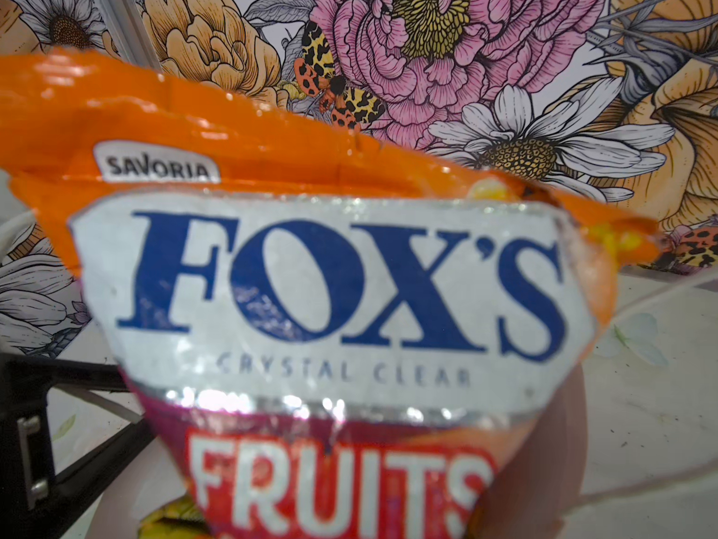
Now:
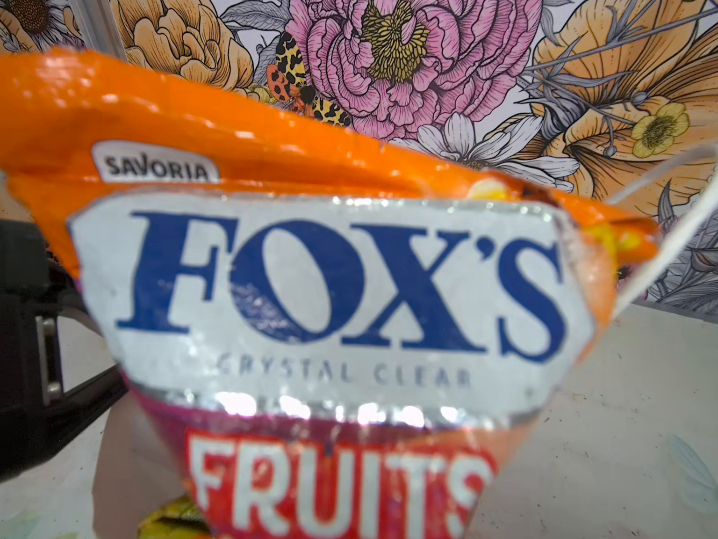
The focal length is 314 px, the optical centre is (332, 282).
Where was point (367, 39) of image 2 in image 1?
[399, 15]
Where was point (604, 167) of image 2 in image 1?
[711, 131]
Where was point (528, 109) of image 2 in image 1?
[603, 69]
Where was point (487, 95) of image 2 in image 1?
[547, 59]
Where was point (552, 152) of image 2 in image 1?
[636, 119]
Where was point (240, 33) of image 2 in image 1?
[265, 29]
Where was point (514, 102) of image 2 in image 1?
[584, 64]
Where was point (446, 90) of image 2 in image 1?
[495, 60]
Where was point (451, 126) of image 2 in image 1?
[503, 101]
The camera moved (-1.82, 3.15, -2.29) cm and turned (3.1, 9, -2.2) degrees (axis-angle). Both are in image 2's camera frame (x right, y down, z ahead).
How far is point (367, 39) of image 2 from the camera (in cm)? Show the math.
Match in image 1: (399, 15)
Lens distortion: small, but non-square pixels can throw off triangulation
Estimated depth ≈ 45.1 cm
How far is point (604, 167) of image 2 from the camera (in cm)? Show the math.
Match in image 1: (711, 131)
Lens distortion: small, but non-square pixels can throw off triangulation
Estimated depth ≈ 46.9 cm
